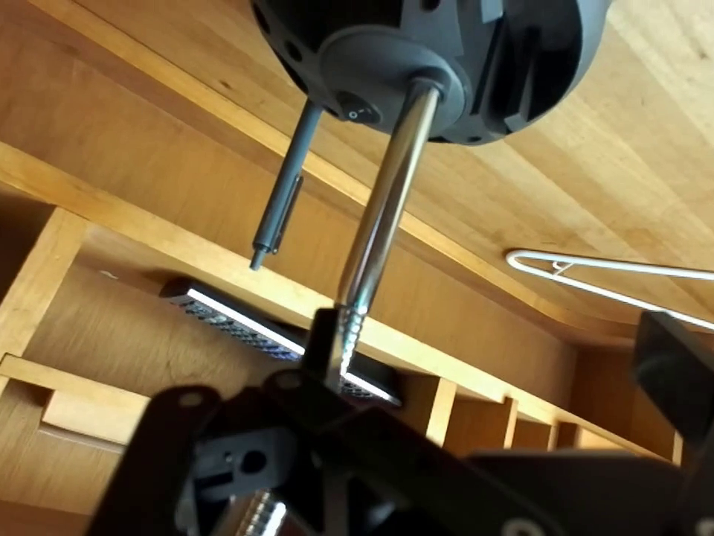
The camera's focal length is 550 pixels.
Question: What is the depth value of the point at [529, 70] in centimeters? A rough figure will do. Leave out the unit.
Answer: 25

Question: Is the point at [464, 251] set back farther from the camera than the point at [58, 50]?
Answer: Yes.

Question: For this image, determine the depth of the point at [188, 339]. Measure in centimeters. A rough figure will do. Leave out the unit.
Answer: 45

Question: Tell me the distance between the camera and the point at [62, 339]. Measure in centimeters. A rough figure will do. Leave out the unit.
Answer: 40

Question: Need depth of the point at [394, 353] from the camera. Measure in centimeters. A rough figure will do. Leave out the unit.
Answer: 39

Question: i need the depth for the point at [474, 427]
Measure in centimeters. A rough figure will do. Leave out the unit.
Answer: 46

Question: Estimate the distance that separates the point at [474, 427] and the point at [529, 70]. Measure in centimeters. A rough figure will do. Leave out the unit.
Answer: 31

